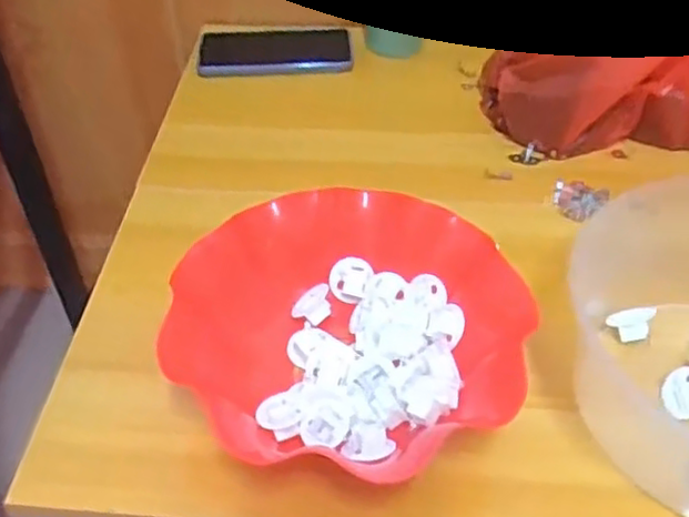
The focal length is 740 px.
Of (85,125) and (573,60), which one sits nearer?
(573,60)

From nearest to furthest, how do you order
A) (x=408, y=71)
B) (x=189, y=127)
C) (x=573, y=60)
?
1. (x=573, y=60)
2. (x=189, y=127)
3. (x=408, y=71)

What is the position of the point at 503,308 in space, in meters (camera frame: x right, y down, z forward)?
(0.104, 0.033, 0.496)

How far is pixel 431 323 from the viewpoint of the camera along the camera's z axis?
1.674ft

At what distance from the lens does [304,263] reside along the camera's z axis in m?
0.54

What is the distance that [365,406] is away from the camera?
1.532ft

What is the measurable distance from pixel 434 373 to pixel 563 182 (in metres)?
0.27

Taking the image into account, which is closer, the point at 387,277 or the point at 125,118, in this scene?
the point at 387,277

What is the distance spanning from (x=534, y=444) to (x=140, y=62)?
65.5 cm

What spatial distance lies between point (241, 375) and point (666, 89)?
42.9cm

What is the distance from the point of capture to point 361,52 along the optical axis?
814 mm

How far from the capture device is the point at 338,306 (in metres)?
0.54

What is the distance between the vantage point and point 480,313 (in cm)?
51.0

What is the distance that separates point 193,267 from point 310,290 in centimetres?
8.9

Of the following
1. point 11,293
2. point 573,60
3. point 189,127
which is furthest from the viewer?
point 11,293

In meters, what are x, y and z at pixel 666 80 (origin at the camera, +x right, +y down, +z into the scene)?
(0.267, -0.148, 0.633)

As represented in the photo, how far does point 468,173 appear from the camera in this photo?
2.201 ft

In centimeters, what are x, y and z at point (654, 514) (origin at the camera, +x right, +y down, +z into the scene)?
(18.4, 15.2, 45.2)

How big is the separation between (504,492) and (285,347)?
172 millimetres

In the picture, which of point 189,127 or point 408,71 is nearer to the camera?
point 189,127

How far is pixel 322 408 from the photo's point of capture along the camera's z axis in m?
0.47

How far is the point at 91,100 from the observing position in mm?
923

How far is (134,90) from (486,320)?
59.6cm
